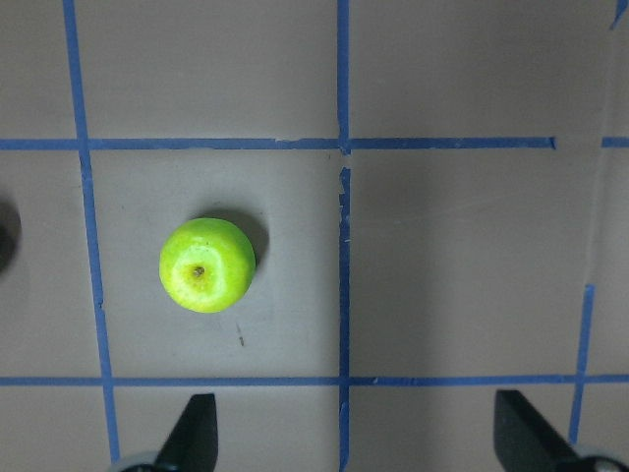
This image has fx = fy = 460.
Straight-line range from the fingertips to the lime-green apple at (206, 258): 24.2 cm.
